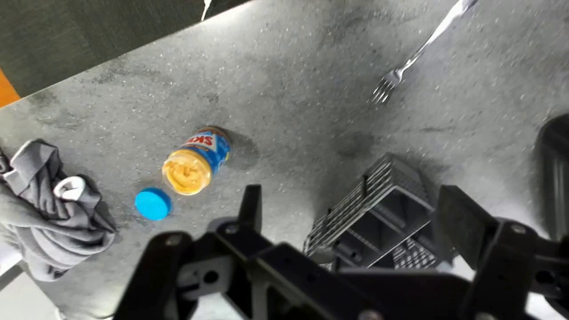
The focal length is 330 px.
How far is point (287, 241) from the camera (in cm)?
68.1
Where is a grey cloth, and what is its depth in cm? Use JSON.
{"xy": [49, 213], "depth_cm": 65.8}
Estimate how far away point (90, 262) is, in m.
0.820
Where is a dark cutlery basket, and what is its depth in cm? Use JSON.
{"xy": [377, 213], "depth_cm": 50.8}
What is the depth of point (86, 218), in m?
0.696
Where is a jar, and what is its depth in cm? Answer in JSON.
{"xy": [202, 155], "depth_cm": 49.9}
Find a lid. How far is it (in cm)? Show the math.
Position in the image: (153, 204)
Endpoints: (134, 204), (171, 204)
Apparent size = 171 − 134 = 37 px
Actual size ≈ 7.4 cm
Depth = focal length × actual size ÷ apparent size = 330 × 7.4 ÷ 37 = 66.0 cm
